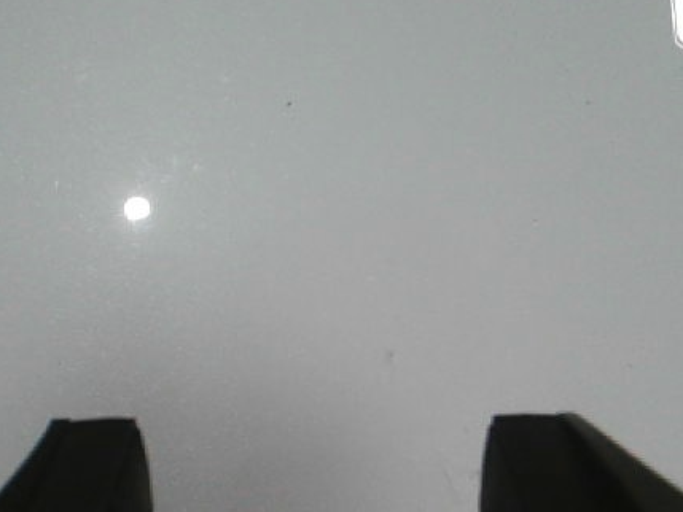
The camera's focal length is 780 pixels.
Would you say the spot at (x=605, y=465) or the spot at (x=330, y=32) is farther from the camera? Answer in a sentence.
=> Depth comparison of the spot at (x=605, y=465) and the spot at (x=330, y=32): the farther is the spot at (x=330, y=32).
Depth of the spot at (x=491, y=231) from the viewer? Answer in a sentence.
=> The picture puts the spot at (x=491, y=231) at a depth of 0.393 m.
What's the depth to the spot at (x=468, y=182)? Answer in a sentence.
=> The picture puts the spot at (x=468, y=182) at a depth of 0.406 m.
